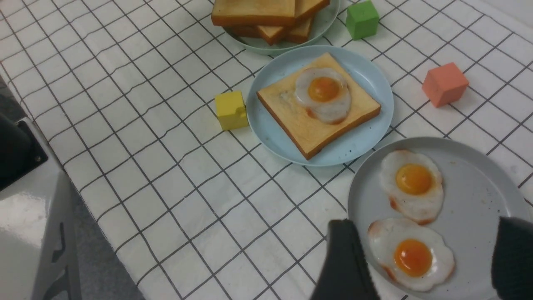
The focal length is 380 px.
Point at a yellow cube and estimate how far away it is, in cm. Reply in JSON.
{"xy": [230, 110], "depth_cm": 47.2}
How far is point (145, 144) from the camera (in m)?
0.500
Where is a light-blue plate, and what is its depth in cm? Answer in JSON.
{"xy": [362, 142], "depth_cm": 47.0}
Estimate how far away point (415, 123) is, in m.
0.478
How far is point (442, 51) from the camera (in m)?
0.524
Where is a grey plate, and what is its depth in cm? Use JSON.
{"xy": [479, 187], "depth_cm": 43.0}
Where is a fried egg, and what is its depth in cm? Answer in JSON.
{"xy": [322, 94], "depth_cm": 47.9}
